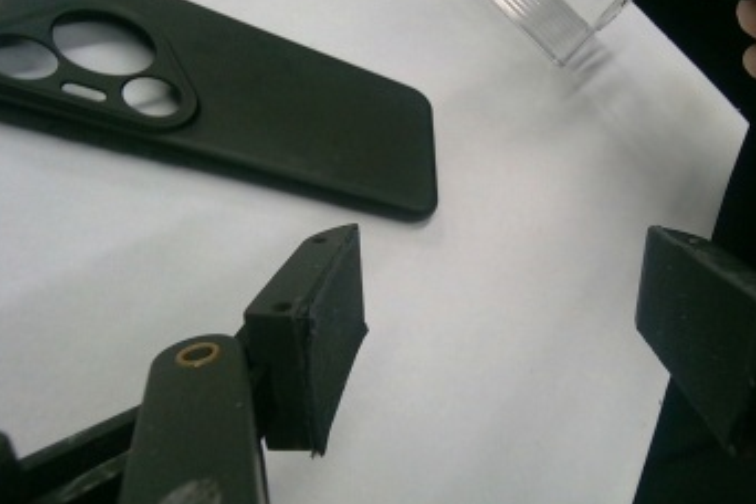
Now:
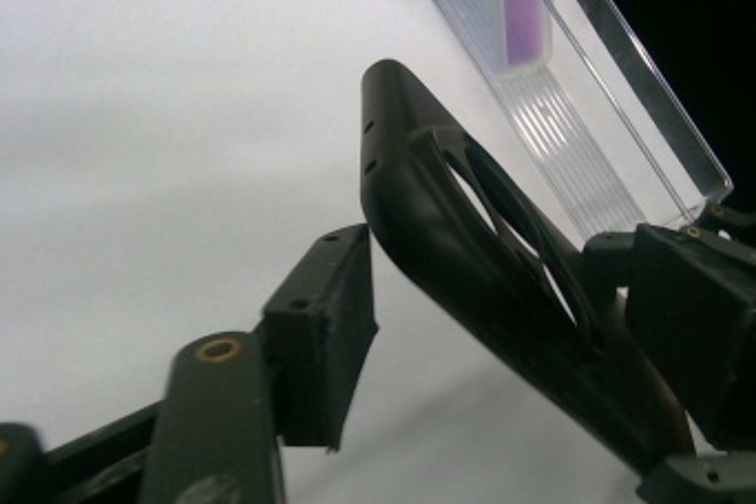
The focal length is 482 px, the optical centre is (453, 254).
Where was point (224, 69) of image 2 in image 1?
out of view
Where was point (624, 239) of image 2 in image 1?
moved
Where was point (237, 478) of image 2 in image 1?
on the gripper
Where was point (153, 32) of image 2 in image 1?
out of view
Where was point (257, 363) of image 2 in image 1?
on the gripper
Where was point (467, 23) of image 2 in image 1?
out of view
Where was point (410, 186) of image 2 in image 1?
moved
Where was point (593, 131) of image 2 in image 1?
out of view
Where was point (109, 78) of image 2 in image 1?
out of view
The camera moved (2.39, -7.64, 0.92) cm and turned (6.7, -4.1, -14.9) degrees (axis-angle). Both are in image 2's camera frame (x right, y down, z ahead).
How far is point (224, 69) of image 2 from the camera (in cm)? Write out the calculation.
In image 1: out of view, so can't triangulate
Depth by eye ~ 23.6 cm
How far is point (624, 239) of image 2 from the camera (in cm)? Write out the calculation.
In image 1: it moved, so can't triangulate
Depth by eye ~ 18.2 cm
